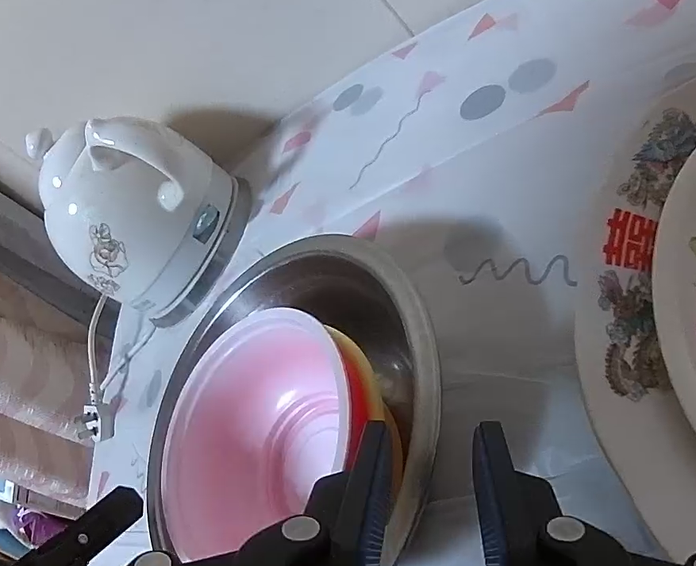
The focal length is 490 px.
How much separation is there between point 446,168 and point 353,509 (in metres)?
0.21

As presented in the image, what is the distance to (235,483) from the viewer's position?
0.600 feet

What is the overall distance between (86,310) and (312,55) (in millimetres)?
458

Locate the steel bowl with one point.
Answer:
[419,323]

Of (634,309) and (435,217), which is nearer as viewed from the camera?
(634,309)

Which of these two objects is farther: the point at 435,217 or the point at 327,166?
the point at 327,166

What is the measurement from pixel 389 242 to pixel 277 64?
9.75 inches

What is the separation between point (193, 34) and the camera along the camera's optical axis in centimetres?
38.1

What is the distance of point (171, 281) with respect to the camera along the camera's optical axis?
1.239ft

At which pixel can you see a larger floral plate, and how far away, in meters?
[625,244], 0.132 meters

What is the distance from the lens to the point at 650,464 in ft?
0.32

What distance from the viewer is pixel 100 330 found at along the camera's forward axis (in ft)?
1.80

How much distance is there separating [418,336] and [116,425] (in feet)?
1.24

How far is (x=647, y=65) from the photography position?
0.20 m

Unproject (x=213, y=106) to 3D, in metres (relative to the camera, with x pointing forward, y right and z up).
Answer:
(0.443, -0.135, 0.170)

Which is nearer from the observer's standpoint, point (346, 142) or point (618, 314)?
point (618, 314)

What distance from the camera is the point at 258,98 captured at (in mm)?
438

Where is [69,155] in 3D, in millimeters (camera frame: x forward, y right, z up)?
(335, -226, 101)

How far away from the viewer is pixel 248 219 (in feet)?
1.32
